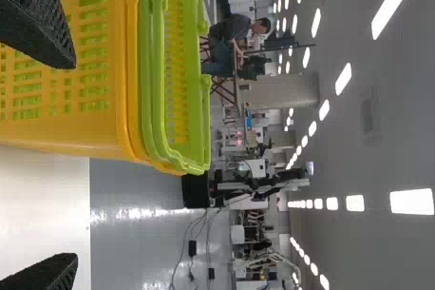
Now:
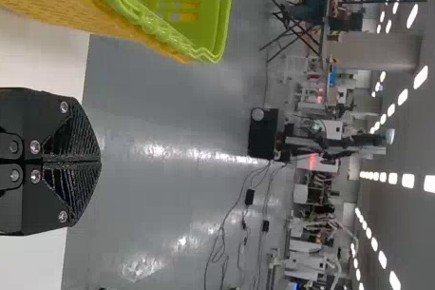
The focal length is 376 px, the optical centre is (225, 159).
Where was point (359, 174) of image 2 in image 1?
[287, 204]
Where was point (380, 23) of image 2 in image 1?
[280, 64]
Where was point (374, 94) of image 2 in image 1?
[287, 128]
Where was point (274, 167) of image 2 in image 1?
[210, 214]
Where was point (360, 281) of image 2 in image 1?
out of view
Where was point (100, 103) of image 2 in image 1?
hidden
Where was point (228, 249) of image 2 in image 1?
out of view
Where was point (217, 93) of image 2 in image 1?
hidden
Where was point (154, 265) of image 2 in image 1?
out of view
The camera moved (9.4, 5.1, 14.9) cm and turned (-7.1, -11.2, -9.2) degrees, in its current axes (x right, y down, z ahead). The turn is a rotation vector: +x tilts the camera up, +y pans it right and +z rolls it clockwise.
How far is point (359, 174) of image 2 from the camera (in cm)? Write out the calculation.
Same point in image 1: (287, 204)
Lens distortion: small
Without the rotation = (287, 204) rotated by (7.1, 11.2, 9.2) degrees = (360, 174)
Disparity in x = 360 - 359 = 1 px, too small to triangulate
Depth ≈ 941.1 cm
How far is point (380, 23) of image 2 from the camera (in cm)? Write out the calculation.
Same point in image 1: (280, 64)
Lens distortion: small
Without the rotation = (280, 64) rotated by (7.1, 11.2, 9.2) degrees = (382, 23)
Disparity in x = 382 - 380 = 2 px, too small to triangulate
Depth ≈ 938.6 cm
